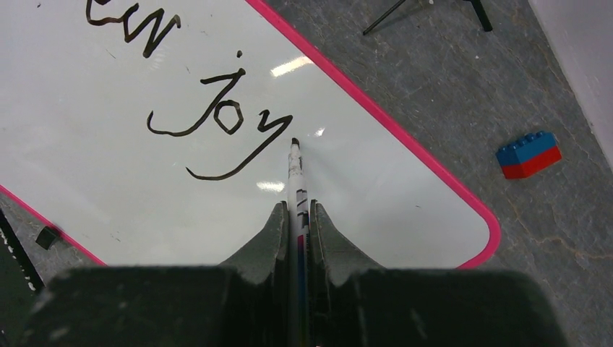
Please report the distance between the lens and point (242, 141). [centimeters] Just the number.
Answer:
20.1
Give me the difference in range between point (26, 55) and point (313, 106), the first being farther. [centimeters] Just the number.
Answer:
3.2
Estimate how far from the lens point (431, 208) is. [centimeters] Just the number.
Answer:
18.8
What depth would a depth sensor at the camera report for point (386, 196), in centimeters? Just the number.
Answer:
19.2
